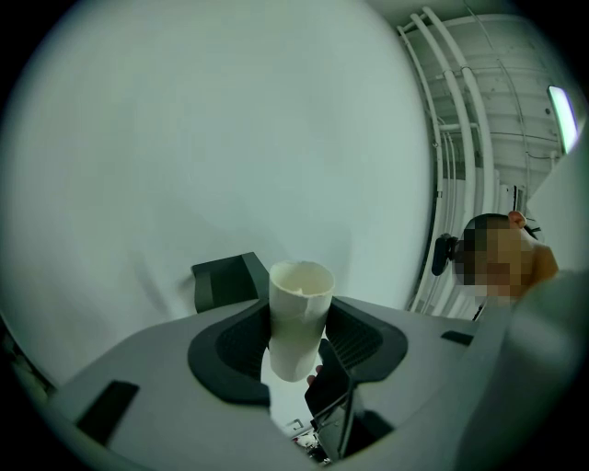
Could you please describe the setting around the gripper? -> It is an indoor space with a large pale wall and pipes running up to the ceiling.
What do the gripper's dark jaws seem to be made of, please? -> They seem to be made of black plastic or rubber.
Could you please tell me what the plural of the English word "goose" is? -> Geese
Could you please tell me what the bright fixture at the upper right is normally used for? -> Lighting the room
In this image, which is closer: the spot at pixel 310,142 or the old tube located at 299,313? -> the old tube located at 299,313
